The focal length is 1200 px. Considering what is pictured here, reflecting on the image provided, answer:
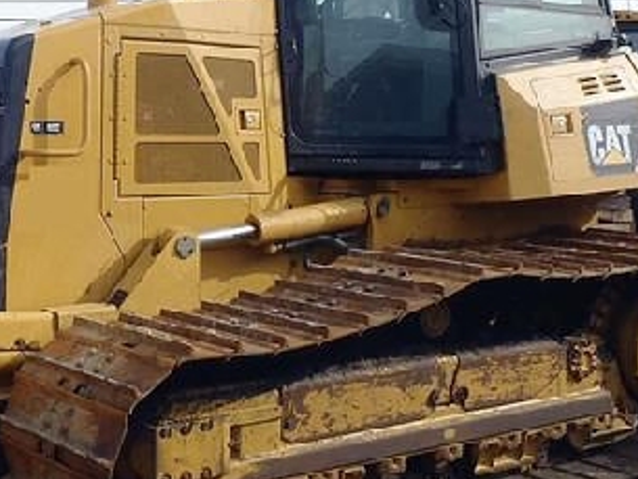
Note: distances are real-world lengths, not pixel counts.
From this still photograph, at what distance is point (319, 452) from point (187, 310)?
82 cm

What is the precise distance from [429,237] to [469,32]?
0.99m

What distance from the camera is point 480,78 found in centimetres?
551

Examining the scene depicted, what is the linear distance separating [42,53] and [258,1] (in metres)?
1.07

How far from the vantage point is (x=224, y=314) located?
4770 mm

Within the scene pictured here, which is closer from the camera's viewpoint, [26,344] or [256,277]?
[26,344]

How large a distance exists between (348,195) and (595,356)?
1390 millimetres

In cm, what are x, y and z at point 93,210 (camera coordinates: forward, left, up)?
(491, 93, 12)

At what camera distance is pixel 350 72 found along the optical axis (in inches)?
215

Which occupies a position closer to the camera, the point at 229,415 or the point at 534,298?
the point at 229,415

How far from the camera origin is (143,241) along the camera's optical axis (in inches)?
199

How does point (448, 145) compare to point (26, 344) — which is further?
point (448, 145)

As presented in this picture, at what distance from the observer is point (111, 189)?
495 cm

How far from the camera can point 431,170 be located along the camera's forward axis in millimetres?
5559

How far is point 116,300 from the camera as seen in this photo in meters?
4.93

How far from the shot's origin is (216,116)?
17.0ft

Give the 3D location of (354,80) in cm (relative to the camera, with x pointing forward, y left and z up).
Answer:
(547, -16, 72)

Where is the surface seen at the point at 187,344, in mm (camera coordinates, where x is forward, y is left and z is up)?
(4241, 465, -369)

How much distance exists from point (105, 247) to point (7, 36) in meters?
1.00

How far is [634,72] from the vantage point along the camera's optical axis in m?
6.23

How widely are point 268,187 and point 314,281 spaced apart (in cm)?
53
